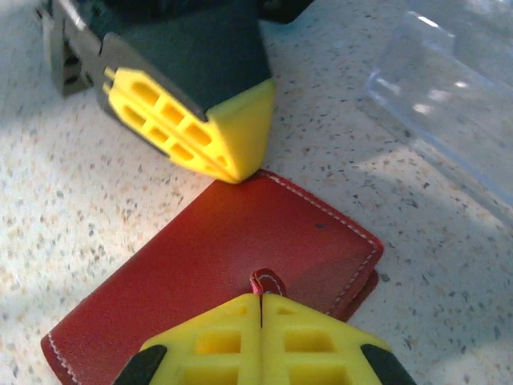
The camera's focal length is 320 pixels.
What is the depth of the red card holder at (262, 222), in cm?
12.4
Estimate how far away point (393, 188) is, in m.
0.143
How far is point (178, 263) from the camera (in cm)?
12.3
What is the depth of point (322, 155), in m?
0.153
